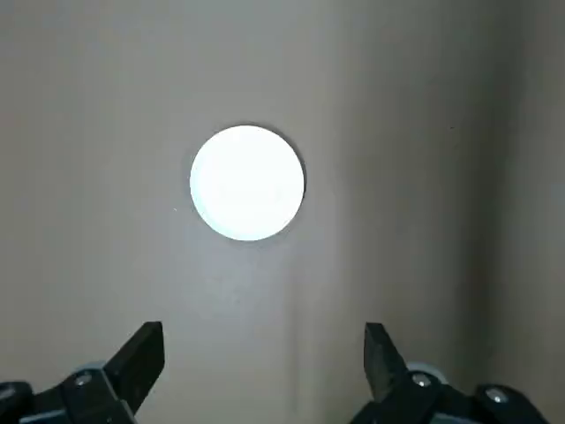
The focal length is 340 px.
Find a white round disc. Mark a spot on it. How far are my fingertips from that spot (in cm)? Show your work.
Where the fingertips would meet: pixel (265, 328), depth ~ 15.6 cm
White round disc: pixel (245, 172), depth ~ 56.4 cm
Ahead = object depth - fingertip depth = 56.4 - 15.6 = 40.8 cm
Right of the fingertips ~ -5.4 cm
Down from the fingertips ~ -12.3 cm
Distance = sqrt(ahead**2 + right**2 + down**2) = sqrt(40.8**2 + (-5.4)**2 + (-12.3)**2) = 43.0 cm
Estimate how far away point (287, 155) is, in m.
0.552
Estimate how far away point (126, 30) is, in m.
0.543
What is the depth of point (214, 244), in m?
0.591
